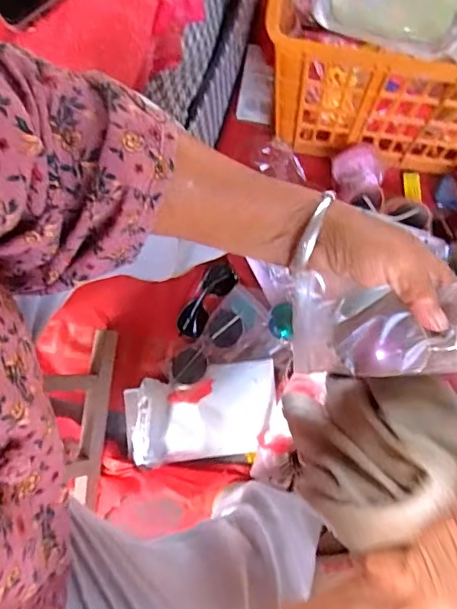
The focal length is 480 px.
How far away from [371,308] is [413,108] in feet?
1.513

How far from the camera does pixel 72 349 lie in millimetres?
801

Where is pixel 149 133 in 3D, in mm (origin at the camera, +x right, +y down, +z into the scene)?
(-46, -101, 285)

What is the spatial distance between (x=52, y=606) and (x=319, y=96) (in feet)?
2.086

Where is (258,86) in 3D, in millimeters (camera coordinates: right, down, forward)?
(56, -394, 853)

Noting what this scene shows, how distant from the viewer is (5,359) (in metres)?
0.267

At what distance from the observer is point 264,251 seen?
0.318 metres

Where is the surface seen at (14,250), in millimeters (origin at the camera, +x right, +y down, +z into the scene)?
(-126, -33, 299)

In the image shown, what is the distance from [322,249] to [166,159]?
0.110 m

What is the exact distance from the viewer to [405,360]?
0.292 m

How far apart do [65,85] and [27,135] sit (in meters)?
0.059

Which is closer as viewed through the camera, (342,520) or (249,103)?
(342,520)

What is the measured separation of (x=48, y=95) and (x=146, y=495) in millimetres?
620

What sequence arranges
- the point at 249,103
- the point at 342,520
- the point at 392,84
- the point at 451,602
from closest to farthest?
the point at 451,602
the point at 342,520
the point at 392,84
the point at 249,103

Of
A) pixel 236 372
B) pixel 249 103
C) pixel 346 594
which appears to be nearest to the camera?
pixel 346 594

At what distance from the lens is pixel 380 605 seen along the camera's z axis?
25.5 cm

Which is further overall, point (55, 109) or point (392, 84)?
point (392, 84)

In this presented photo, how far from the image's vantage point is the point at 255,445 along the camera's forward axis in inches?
29.68

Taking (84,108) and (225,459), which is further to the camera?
(225,459)

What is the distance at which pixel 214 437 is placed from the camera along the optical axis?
75.0 cm

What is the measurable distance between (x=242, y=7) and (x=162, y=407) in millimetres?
592

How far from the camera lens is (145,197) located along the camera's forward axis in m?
0.299

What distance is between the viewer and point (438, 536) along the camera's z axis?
253mm
